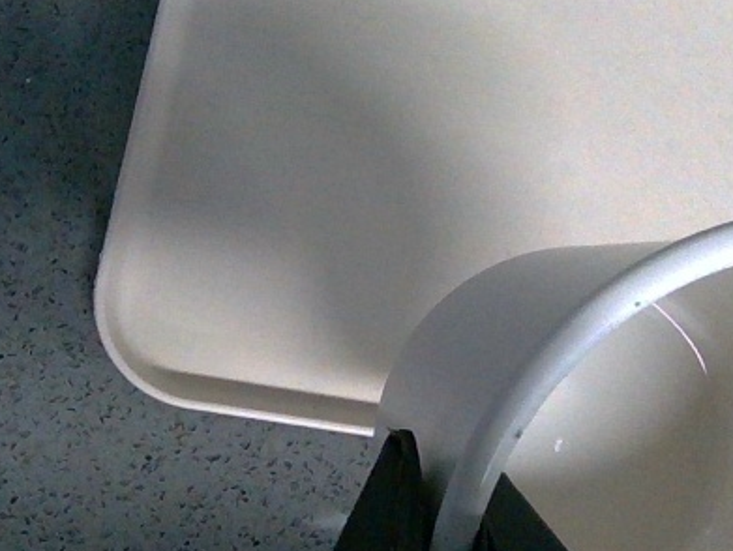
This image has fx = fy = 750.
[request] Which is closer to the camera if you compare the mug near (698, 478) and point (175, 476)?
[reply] It looks like the mug near (698, 478) is nearer.
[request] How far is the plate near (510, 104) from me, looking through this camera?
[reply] That's 27 centimetres.
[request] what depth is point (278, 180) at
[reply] 25 centimetres.
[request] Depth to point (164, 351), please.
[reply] It's about 22 centimetres away.
